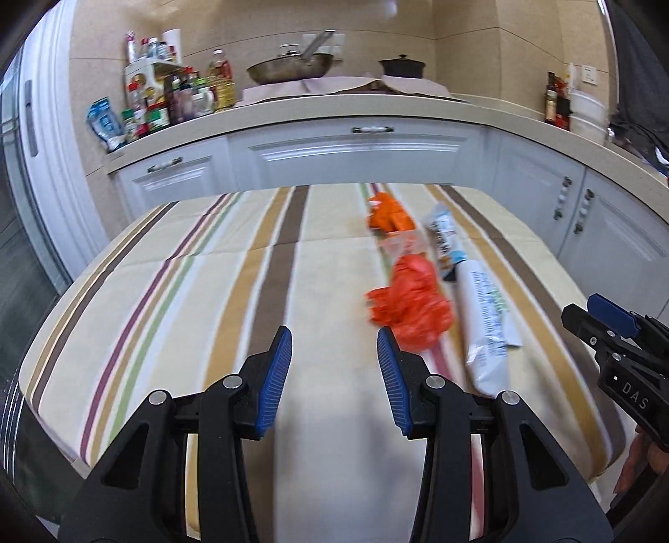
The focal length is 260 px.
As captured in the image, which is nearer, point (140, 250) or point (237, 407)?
point (237, 407)

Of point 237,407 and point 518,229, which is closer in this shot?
point 237,407

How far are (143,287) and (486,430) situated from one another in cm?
36.3

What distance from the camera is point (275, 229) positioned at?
355 millimetres

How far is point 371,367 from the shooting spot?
0.18 m

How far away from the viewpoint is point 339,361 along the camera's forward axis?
0.613 ft

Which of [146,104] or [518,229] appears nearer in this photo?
[518,229]

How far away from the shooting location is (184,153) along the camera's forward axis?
567 millimetres

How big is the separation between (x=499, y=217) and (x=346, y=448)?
0.40 meters

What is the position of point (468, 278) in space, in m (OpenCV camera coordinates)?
(0.116, 0.007, 0.204)

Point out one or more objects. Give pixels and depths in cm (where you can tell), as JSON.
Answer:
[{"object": "crumpled red bag", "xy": [412, 303], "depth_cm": 17.9}, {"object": "striped tablecloth", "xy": [167, 293], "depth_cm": 25.8}, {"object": "orange wrapper", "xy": [387, 213], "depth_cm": 29.6}, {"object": "long white packet", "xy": [483, 311], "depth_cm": 17.7}, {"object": "glass door", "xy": [17, 234]}, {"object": "dark pot", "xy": [402, 67], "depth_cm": 72.2}]

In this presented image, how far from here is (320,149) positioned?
2.140ft

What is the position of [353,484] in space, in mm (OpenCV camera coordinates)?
(10, 126, 113)

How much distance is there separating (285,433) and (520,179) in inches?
32.57

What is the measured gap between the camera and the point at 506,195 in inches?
26.37

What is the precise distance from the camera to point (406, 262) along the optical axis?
208 millimetres

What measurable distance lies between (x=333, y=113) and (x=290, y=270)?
0.51m

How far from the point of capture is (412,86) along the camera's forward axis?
667 millimetres
